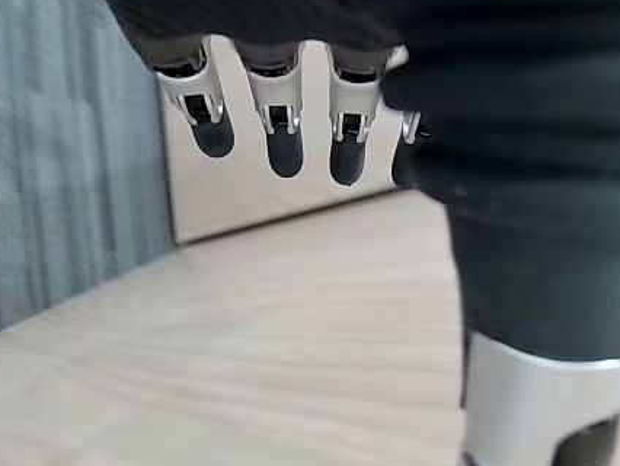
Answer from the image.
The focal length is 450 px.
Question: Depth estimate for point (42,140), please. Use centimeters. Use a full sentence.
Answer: From where the picture was taken, point (42,140) is about 72.6 cm away.

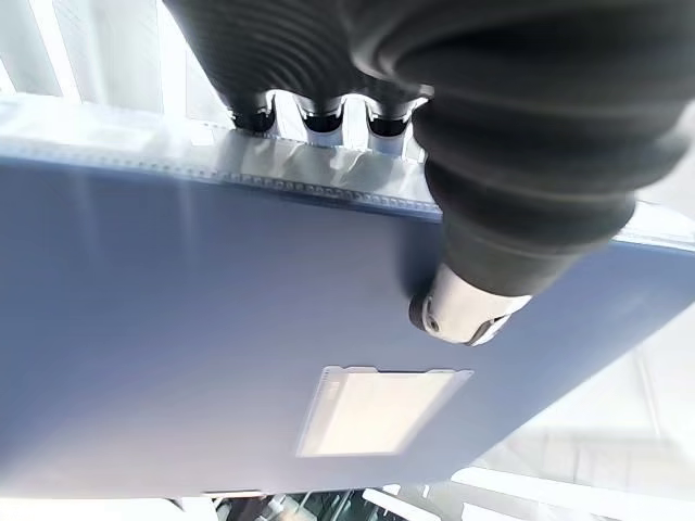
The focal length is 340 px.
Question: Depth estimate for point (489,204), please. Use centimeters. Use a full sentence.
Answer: From where the picture was taken, point (489,204) is about 6.7 cm away.

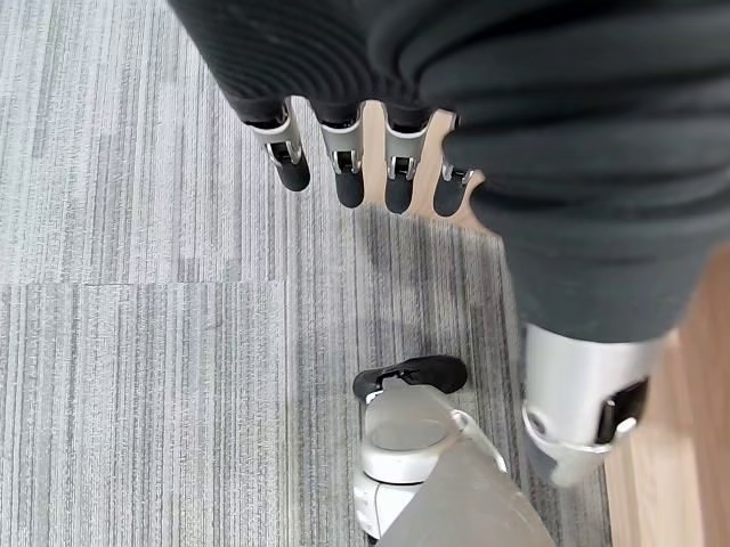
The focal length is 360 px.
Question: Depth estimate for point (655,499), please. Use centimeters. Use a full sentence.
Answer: From where the picture was taken, point (655,499) is about 54.0 cm away.

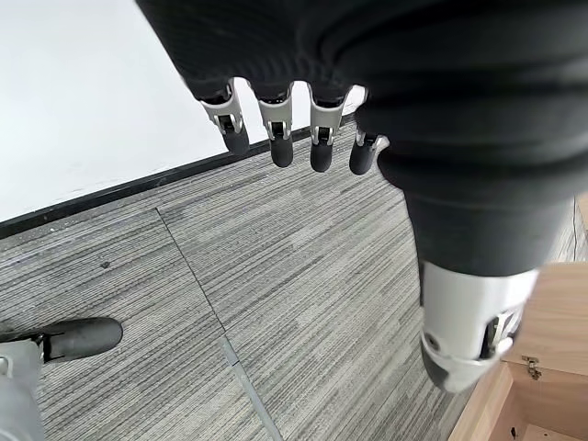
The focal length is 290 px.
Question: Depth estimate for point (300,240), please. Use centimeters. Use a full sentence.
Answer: From where the picture was taken, point (300,240) is about 79.7 cm away.

